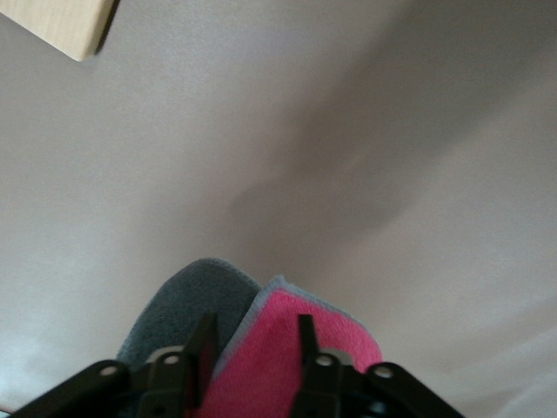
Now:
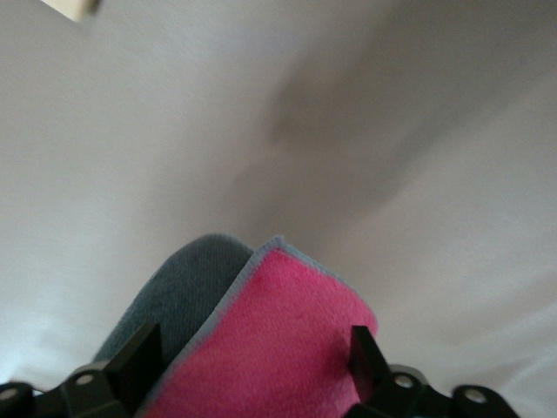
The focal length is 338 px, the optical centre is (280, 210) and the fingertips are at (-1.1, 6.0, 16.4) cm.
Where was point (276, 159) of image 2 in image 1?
[278, 180]
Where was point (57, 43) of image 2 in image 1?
[61, 80]
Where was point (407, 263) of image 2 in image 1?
[399, 290]
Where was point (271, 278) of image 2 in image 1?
[276, 319]
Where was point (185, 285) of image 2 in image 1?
[177, 314]
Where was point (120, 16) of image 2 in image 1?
[121, 55]
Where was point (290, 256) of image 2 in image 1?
[293, 295]
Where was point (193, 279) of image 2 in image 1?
[185, 307]
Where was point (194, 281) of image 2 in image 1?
[186, 310]
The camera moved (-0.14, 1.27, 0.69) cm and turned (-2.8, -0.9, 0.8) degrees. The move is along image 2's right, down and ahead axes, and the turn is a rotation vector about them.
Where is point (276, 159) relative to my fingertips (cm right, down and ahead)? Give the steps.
Same point in image 1: (278, 180)
Lens distortion: small
Corrected for the turn = (278, 180) rotated by (2.8, 0.9, -0.8) degrees = (283, 163)
Disparity in x = 283 - 276 = 7 px, too small to triangulate
Depth by eye ≈ 28.9 cm
Right of the camera = (x - centre x) · depth / focal length = (276 - 280) · 28.9 / 338 = -0.3 cm
Down from the camera = (y - centre y) · depth / focal length = (159 - 210) · 28.9 / 338 = -4.4 cm
From the fingertips = (right, down, depth) - fingertips = (-0.3, -4.4, 28.9) - (-1.1, 6.0, 16.4) = (0.8, -10.4, 12.5) cm
Between the fingers? no
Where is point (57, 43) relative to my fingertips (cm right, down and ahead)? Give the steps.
Same point in image 1: (61, 80)
Lens distortion: small
Corrected for the turn = (61, 80) rotated by (2.8, 0.9, -0.8) degrees = (62, 65)
Disparity in y = 65 - 43 = 22 px
Pixels from centre = 65 - 210 = -145 px
Depth = (focal length · move down - pixels from centre · move ahead) / disparity = (338 · 1.27 - (-145) · 0.69) / 22 = (429.26 - (-100.05)) / 22 = 529.31 / 22 = 24.1 cm
Right of the camera ≈ -16.1 cm
Down from the camera ≈ -12.1 cm
From the fingertips = (right, down, depth) - fingertips = (-16.1, -12.1, 24.1) - (-1.1, 6.0, 16.4) = (-15.0, -18.1, 7.7) cm
Between the fingers? no
